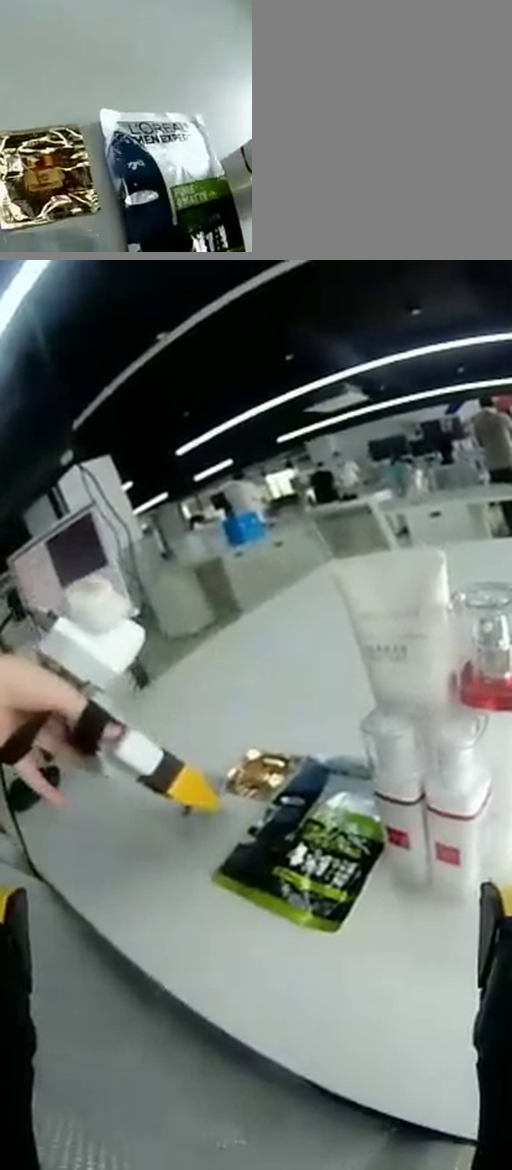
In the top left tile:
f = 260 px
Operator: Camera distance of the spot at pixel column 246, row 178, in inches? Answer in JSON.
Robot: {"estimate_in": 8.4}
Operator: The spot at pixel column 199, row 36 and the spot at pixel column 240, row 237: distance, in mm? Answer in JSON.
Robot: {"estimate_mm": 268}
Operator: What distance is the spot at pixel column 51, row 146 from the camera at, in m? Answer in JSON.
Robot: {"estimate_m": 0.166}
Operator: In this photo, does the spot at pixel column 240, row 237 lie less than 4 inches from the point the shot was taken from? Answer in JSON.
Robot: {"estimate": false}
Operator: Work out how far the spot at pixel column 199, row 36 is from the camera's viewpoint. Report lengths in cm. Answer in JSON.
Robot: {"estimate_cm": 35.8}
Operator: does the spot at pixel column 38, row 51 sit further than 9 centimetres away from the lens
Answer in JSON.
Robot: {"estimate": true}
